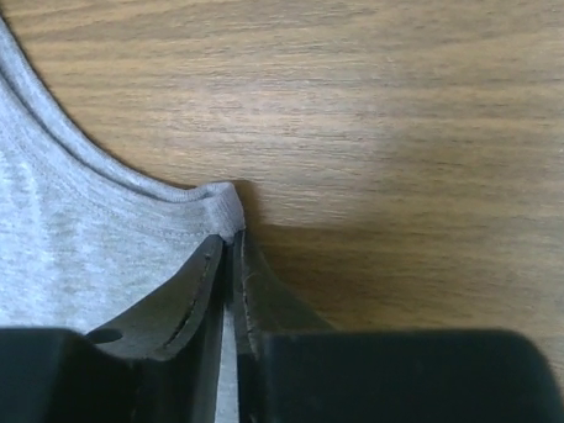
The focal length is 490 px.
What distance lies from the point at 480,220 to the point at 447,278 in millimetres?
18

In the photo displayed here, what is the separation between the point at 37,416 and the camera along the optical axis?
0.030 meters

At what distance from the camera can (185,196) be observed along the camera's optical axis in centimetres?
15.4

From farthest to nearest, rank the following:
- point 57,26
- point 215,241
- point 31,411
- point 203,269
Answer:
point 57,26 > point 215,241 > point 203,269 > point 31,411

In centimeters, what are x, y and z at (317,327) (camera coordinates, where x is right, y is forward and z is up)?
(0.6, 8.0, -1.9)

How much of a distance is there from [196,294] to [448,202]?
2.73 inches

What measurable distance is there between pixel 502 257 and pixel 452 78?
46 mm

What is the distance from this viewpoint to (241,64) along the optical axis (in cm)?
14.0

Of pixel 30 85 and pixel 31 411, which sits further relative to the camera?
pixel 30 85

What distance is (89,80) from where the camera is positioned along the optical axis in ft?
0.528

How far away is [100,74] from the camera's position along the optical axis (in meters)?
0.159

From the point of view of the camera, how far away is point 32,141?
0.171m

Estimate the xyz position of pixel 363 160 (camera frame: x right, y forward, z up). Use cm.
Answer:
(2.2, 13.3, 1.4)

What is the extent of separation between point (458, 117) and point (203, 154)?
74 millimetres

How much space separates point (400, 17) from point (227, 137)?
5.9 centimetres

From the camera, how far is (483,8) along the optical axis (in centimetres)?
11.5

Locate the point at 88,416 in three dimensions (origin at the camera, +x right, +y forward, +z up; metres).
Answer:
(-0.013, 0.034, -0.014)

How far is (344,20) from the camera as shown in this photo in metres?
0.127

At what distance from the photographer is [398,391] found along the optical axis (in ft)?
0.107

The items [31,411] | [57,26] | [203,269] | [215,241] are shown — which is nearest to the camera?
[31,411]

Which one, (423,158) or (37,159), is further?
(37,159)

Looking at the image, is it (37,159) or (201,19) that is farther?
(37,159)

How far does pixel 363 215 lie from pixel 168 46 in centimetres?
7.9
